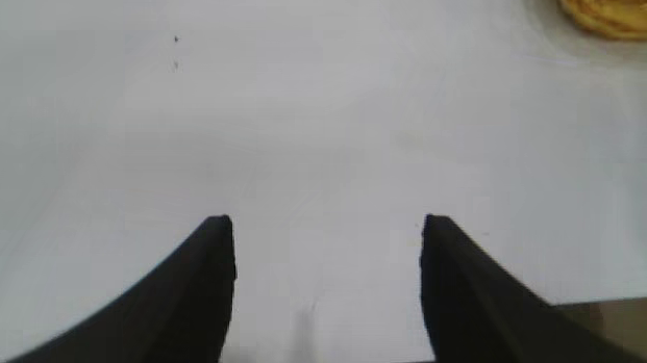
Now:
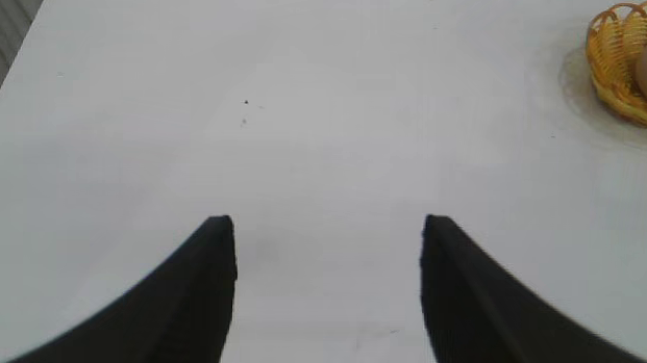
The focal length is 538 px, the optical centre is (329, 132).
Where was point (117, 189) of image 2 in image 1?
[37, 159]
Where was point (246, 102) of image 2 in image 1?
[176, 39]
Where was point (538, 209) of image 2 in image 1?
[499, 141]
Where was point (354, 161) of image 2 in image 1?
[303, 104]
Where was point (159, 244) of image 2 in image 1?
[95, 218]
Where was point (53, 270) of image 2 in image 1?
out of view
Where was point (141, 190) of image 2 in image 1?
[65, 157]
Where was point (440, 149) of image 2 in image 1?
[395, 81]
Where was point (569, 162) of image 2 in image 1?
[531, 86]
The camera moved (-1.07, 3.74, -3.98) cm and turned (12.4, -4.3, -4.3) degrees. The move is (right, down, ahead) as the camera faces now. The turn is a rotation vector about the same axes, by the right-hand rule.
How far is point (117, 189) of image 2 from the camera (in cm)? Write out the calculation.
In image 1: (37, 159)
Lens distortion: small
Corrected for the turn = (37, 159) rotated by (-12.4, 4.3, 4.3) degrees = (74, 255)
Shift in y = 255 - 189 = 66 px
Pixels from centre = 255 - 132 = 123 px
Depth = (focal length * move down - pixels from centre * move ahead) / shift = (538 * 3.74 - 123 * (-3.98)) / 66 = (2012.12 - (-489.54)) / 66 = 2501.66 / 66 = 37.9 cm
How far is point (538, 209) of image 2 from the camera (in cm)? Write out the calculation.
In image 1: (499, 141)
Lens distortion: small
Corrected for the turn = (499, 141) rotated by (-12.4, 4.3, 4.3) degrees = (545, 277)
Shift in y = 277 - 209 = 68 px
Pixels from centre = 277 - 132 = 145 px
Depth = (focal length * move down - pixels from centre * move ahead) / shift = (538 * 3.74 - 145 * (-3.98)) / 68 = (2012.12 - (-577.1)) / 68 = 2589.22 / 68 = 38.1 cm
